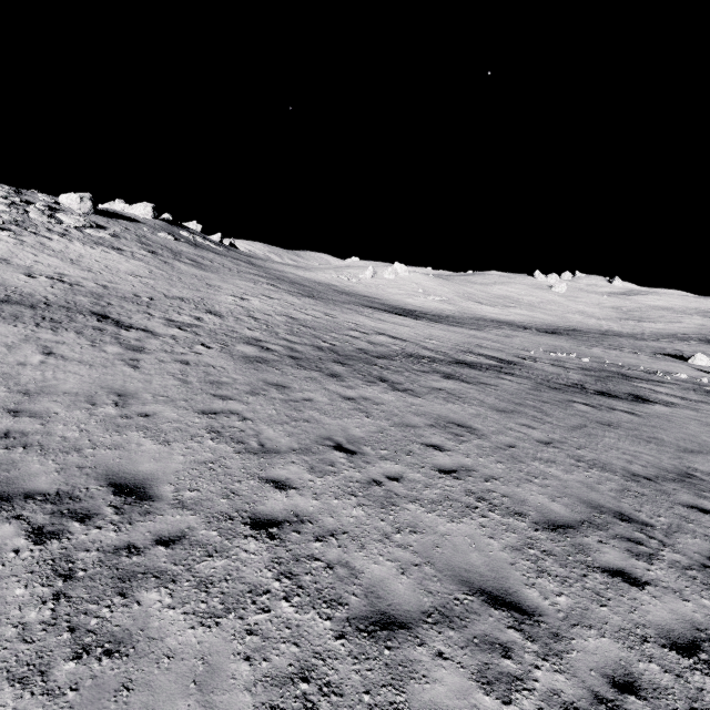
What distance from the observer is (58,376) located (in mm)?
9430

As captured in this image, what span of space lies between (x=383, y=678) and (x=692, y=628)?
450 cm

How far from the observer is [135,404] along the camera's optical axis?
862 cm

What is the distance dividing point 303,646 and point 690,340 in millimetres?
68247

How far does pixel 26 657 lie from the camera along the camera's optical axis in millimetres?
3393

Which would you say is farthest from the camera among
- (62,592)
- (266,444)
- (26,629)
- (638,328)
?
(638,328)

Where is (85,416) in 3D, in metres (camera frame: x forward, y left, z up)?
(7.75, 5.87, -1.34)

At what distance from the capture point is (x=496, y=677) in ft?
12.7

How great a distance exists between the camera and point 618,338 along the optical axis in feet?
148

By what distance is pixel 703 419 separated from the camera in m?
15.0

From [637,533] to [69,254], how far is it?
34164mm

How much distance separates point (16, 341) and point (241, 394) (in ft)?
25.3

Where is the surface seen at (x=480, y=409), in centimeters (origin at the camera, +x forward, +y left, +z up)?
(1194, -423, -185)

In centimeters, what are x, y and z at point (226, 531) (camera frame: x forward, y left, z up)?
(525, 189, -261)

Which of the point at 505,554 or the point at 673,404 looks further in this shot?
the point at 673,404

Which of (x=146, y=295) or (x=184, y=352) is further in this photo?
(x=146, y=295)

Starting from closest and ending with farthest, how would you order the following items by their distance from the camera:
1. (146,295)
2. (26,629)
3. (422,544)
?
1. (26,629)
2. (422,544)
3. (146,295)

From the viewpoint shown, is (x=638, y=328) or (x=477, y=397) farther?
(x=638, y=328)

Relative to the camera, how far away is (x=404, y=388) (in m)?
12.8

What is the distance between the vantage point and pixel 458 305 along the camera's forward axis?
193ft

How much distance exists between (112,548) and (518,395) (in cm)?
1369

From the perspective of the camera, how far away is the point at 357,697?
11.5 feet

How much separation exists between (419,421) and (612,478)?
190 inches
